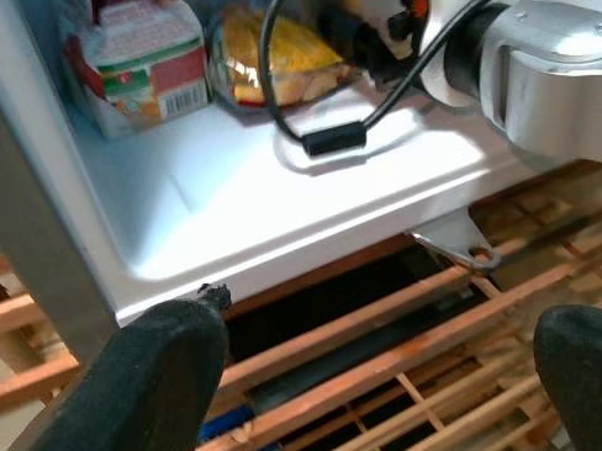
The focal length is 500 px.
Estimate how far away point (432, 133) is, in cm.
27.9
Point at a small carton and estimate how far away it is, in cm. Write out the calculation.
Location: (133, 57)
Edges: (61, 59), (204, 48)
Apparent size = √((204 − 61)² + (59 − 48)²) = 143 px
Physical size ≈ 7.3 cm
Depth = focal length × physical size / apparent size = 500 × 7.3 / 143 = 25.5 cm
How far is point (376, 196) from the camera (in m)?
0.252
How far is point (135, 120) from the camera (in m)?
0.273
